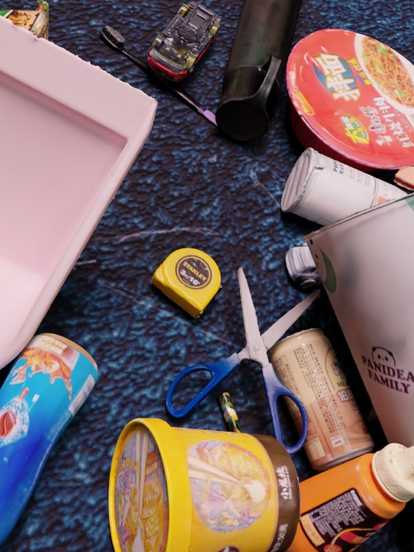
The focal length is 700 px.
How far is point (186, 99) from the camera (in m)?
0.767
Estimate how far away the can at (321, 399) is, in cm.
62.8
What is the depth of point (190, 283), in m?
0.645
